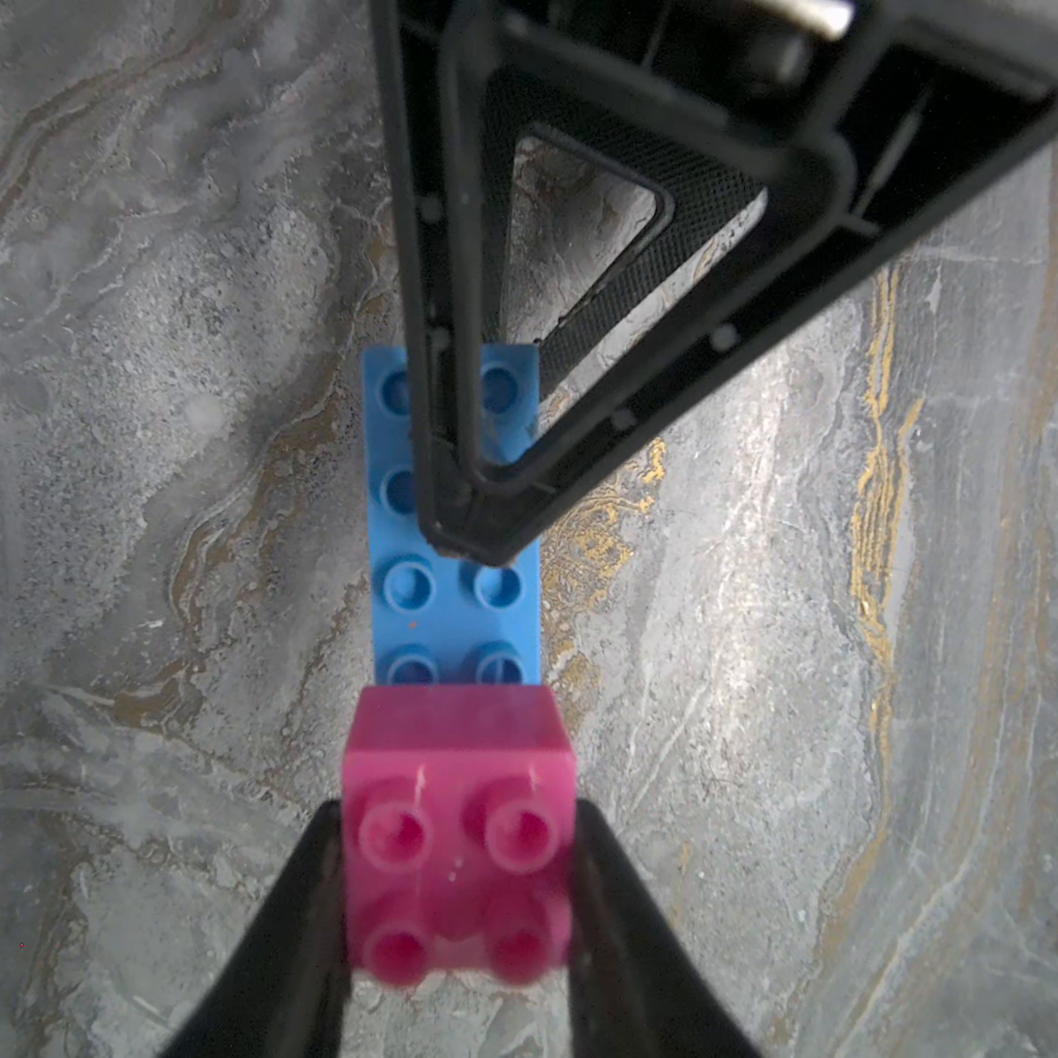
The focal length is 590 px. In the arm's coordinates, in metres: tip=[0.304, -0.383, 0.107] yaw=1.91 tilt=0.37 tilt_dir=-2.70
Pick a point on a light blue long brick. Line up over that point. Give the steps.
Light blue long brick: pixel (453, 597)
Spot straight below the gripper: (464, 836)
Error right in the picture ≈ -0.003 m
Error up in the picture ≈ 0.034 m
Picture right, in the arm's axes = (cos(yaw), sin(yaw)) = (cos(1.91), sin(1.91)) = (-0.333, 0.943)
Picture up, in the arm's axes = (-sin(yaw), cos(yaw)) = (-0.943, -0.333)
Move = error right × picture right + error up × picture up = -0.003 × (-0.333, 0.943) + 0.034 × (-0.943, -0.333) = (-0.031, -0.014) m
Target = tip + move = (0.304, -0.383) + (-0.031, -0.014) = (0.273, -0.397) m
Distance to move = √((-0.031)² + (-0.014)²) = 0.034 m
Lined up already (within 0.02 m)? 0.034 ≥ 0.02, so no
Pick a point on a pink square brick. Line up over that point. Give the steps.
Pink square brick: pixel (453, 778)
Spot straight below the gripper: (464, 836)
Error right in the picture ≈ -0.001 m
Error up in the picture ≈ 0.018 m
Picture right, in the arm's axes = (cos(yaw), sin(yaw)) = (cos(1.91), sin(1.91)) = (-0.333, 0.943)
Picture up, in the arm's axes = (-sin(yaw), cos(yaw)) = (-0.943, -0.333)
Move = error right × picture right + error up × picture up = -0.001 × (-0.333, 0.943) + 0.018 × (-0.943, -0.333) = (-0.017, -0.007) m
Target = tip + move = (0.304, -0.383) + (-0.017, -0.007) = (0.287, -0.390) m
Distance to move = √((-0.017)² + (-0.007)²) = 0.018 m
Lined up already (within 0.02 m)? 0.018 < 0.02, so yes
